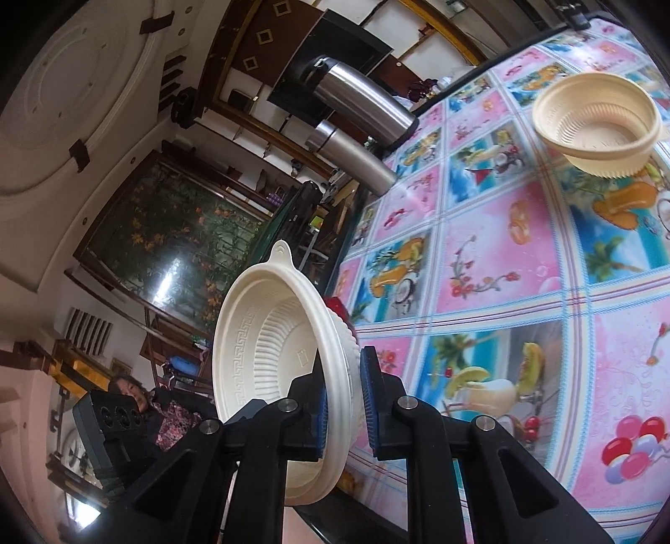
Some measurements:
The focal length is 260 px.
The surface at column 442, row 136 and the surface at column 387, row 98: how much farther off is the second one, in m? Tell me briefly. The surface at column 387, row 98 is 0.09 m farther back.
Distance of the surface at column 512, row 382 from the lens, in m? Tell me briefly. Somewhere near 0.14 m.
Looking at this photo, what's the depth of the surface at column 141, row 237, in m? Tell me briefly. About 2.39 m from the camera.
